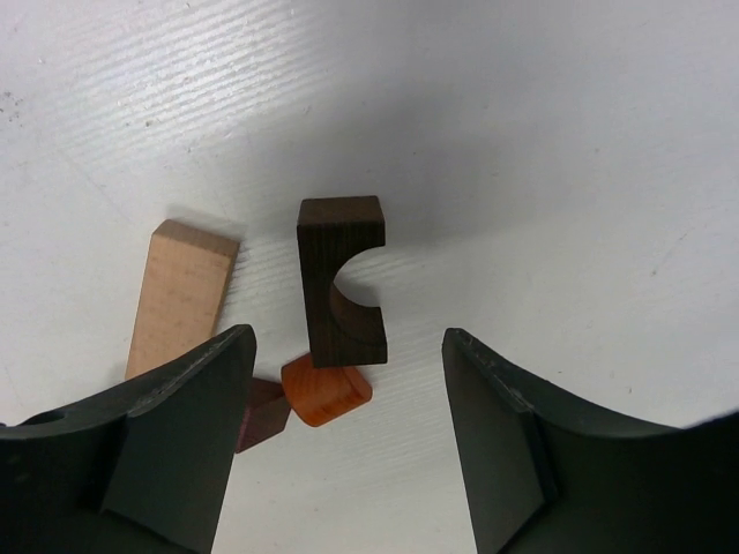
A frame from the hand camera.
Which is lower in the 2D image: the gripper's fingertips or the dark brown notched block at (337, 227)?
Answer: the gripper's fingertips
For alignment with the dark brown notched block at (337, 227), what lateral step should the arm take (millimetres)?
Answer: 4mm to the left
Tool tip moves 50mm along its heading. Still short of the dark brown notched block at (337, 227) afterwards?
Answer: no
